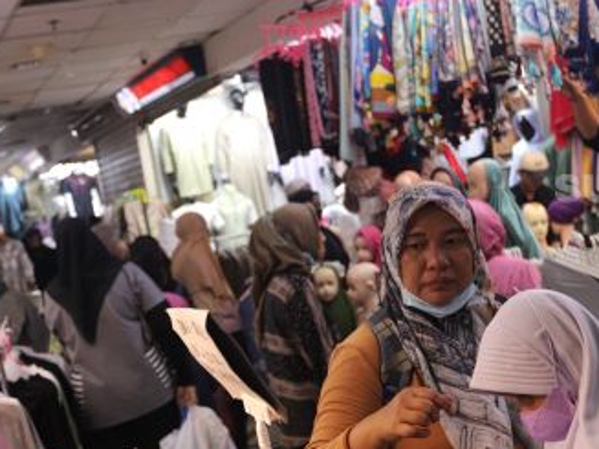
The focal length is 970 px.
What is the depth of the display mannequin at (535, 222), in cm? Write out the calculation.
Opposite edges: (531, 202), (547, 247)
True size ≈ 27.3 cm
Apparent size = √((547 − 531)² + (247 − 202)²) = 48 px
Distance = focal length × true size / apparent size = 970 × 27.3 / 48 = 551.7 cm
